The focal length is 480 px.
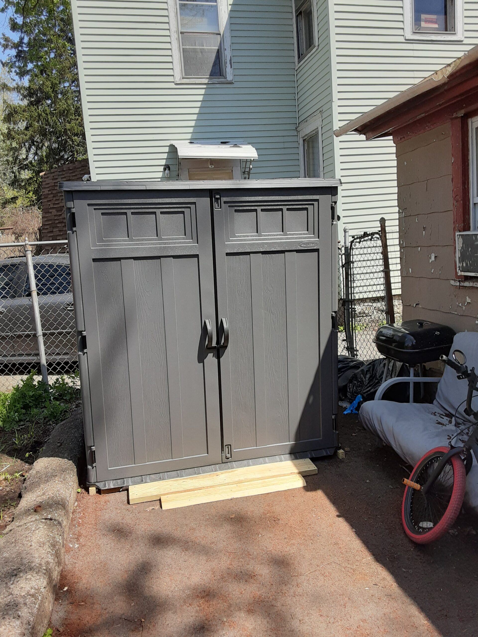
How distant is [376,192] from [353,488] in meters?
6.80

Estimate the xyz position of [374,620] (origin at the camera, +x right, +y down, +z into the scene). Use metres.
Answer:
(0.64, 1.43, 2.25)

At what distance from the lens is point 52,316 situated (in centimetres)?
638

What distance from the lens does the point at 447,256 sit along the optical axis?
417 centimetres

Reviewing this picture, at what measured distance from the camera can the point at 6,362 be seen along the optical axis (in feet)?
20.9

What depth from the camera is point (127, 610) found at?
2.37m

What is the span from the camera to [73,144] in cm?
2177

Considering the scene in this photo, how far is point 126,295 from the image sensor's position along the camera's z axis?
335cm

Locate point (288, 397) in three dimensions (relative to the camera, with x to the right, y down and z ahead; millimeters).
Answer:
(387, 616, 3723)

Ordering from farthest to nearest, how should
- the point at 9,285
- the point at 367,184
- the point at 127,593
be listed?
the point at 367,184 → the point at 9,285 → the point at 127,593

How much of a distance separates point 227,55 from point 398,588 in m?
9.88

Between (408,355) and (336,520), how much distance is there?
1434mm

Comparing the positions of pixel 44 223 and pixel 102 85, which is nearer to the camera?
pixel 102 85

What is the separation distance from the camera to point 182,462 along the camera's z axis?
3564 mm

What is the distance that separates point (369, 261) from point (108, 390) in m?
6.82

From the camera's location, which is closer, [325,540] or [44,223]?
[325,540]

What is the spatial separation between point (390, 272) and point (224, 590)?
7684 mm

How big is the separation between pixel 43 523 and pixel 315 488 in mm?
1836

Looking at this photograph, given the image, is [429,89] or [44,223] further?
[44,223]

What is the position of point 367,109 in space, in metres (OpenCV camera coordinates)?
(2.33, -3.80, 8.69)

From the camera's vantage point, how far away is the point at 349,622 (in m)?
2.25

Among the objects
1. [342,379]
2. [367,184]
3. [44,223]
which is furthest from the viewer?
[44,223]

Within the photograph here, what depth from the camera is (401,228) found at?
16.0 ft
